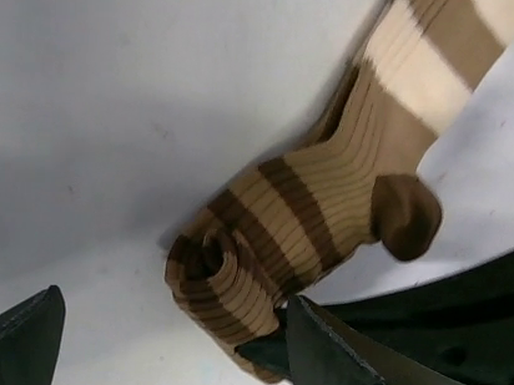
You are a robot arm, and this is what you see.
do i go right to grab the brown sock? Yes.
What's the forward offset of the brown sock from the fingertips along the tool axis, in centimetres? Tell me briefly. It's 5.5 cm.
